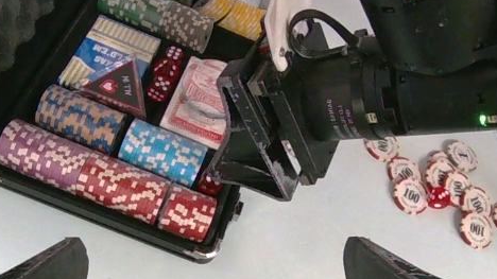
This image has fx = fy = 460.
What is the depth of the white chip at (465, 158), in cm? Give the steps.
Actual span: about 3.9 cm
Edges: (450, 144), (475, 168)
Span in the image = sqrt((475 - 450)^2 + (168 - 144)^2) = 35 px
Depth = focal length * actual span / span in the image = 460 * 3.9 / 35 = 51.3 cm
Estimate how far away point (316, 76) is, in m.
0.264
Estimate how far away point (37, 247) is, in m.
0.370
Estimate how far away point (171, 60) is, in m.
0.441
